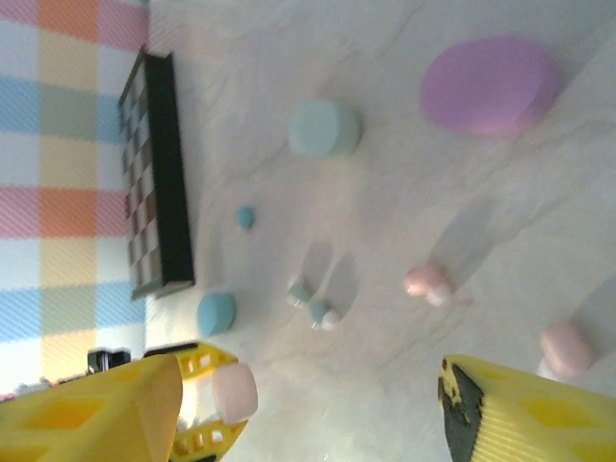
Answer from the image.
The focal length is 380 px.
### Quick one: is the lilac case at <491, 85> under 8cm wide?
Yes

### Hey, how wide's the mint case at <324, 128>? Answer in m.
I'd say 0.038m.

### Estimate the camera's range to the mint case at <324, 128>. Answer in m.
Close to 0.256m.

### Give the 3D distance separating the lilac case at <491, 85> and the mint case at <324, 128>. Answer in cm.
~11.4cm

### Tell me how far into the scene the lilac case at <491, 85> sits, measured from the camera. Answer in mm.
Estimated at 165mm.

